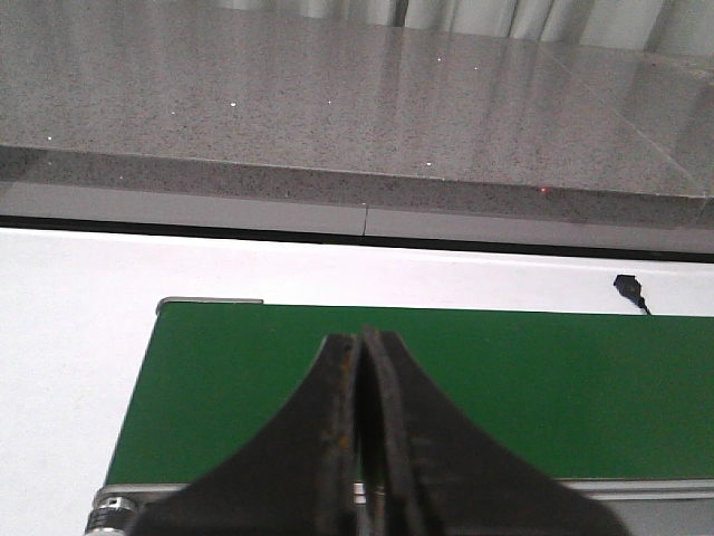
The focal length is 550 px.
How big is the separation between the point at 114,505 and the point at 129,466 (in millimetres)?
23

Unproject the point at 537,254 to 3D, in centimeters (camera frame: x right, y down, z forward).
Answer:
(21.3, 1.3, 65.3)

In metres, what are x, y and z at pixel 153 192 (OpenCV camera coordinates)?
(-0.216, -0.053, 0.580)

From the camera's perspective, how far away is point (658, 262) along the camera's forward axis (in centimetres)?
66.3

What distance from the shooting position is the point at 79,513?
1.160ft

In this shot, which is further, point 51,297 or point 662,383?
point 51,297

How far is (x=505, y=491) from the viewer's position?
0.06 metres

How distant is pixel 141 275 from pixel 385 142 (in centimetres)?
30.3

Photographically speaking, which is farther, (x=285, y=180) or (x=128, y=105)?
(x=128, y=105)

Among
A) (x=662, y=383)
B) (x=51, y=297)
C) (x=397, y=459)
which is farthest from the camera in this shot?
(x=51, y=297)

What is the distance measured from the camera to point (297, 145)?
60.4 cm

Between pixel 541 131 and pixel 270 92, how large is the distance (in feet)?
1.18

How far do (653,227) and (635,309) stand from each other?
11.4 centimetres

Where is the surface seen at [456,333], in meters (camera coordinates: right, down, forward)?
(0.077, 0.070, 0.425)

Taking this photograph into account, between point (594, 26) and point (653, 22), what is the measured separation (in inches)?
4.49

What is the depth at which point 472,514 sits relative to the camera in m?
0.06

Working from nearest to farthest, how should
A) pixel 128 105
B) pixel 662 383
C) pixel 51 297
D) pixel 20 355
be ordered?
pixel 662 383 → pixel 20 355 → pixel 51 297 → pixel 128 105

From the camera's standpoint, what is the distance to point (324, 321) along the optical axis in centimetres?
42.2

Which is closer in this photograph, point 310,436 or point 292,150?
point 310,436

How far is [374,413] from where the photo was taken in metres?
0.10

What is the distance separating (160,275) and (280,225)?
0.456ft

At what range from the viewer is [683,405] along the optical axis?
1.272 feet

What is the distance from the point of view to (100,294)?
519mm
